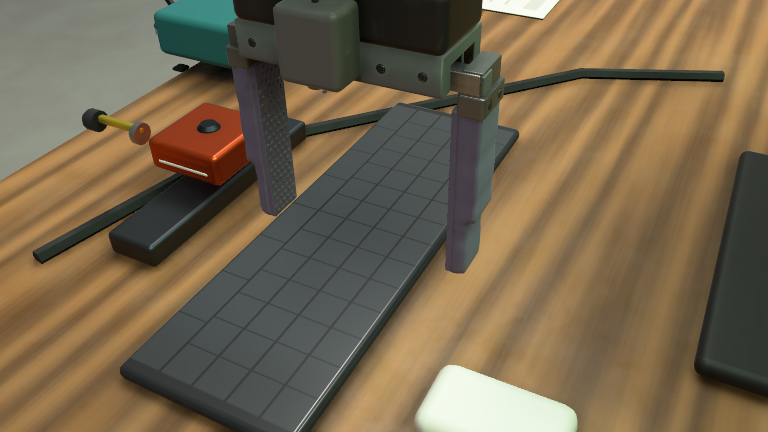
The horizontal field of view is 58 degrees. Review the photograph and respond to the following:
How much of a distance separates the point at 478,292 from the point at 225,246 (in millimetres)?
244

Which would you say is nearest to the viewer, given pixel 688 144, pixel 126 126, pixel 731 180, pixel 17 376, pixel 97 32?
pixel 17 376

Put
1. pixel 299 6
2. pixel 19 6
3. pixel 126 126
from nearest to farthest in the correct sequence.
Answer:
1. pixel 299 6
2. pixel 126 126
3. pixel 19 6

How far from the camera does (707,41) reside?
1.03 meters

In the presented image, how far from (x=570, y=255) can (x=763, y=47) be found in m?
0.59

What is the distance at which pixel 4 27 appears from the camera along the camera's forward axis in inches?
126.81

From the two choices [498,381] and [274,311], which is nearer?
[498,381]

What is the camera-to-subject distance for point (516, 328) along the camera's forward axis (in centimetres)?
57.6

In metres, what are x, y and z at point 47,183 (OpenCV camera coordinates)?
(-0.365, -0.035, 0.758)

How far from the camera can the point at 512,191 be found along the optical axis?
28.83 inches

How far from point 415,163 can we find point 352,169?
6.8 cm

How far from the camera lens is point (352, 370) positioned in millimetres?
536

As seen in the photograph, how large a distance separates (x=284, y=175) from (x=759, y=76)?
78.0 centimetres

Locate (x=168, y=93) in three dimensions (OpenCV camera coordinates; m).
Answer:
(-0.285, -0.162, 0.923)

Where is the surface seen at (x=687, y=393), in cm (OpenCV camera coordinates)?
(22.6, 13.2, 52.1)

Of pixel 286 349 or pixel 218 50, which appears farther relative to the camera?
pixel 218 50

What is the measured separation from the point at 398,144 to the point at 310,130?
0.11m

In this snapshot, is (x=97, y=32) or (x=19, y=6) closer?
(x=97, y=32)

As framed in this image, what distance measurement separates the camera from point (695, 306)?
1.947 feet

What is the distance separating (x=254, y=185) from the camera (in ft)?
2.46

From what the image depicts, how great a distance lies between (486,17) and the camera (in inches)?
43.95

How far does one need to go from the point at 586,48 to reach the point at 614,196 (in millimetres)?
373

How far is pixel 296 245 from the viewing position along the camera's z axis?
0.65m
